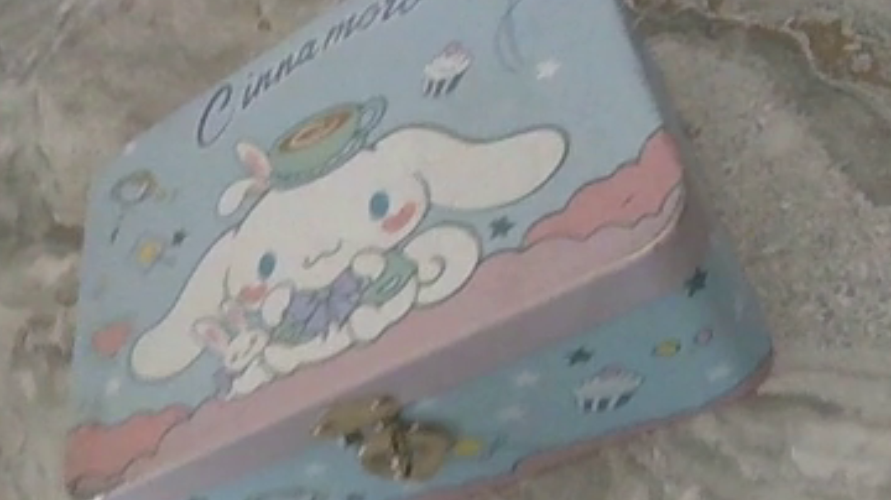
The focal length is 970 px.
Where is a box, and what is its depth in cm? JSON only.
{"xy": [419, 261], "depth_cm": 21.8}
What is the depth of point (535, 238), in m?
0.201
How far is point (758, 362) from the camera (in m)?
0.233
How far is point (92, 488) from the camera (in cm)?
25.0
